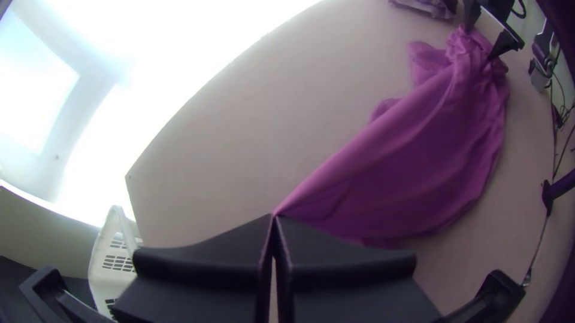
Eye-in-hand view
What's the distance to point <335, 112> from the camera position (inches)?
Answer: Approximately 11.9 in.
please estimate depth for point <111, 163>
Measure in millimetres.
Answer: Approximately 527 mm.
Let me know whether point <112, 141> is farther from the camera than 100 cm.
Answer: No.
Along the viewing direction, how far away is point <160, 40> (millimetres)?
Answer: Approximately 416 mm.
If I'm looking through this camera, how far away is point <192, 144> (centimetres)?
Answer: Approximately 38.7 cm.
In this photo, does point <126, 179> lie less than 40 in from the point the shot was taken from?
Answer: Yes.
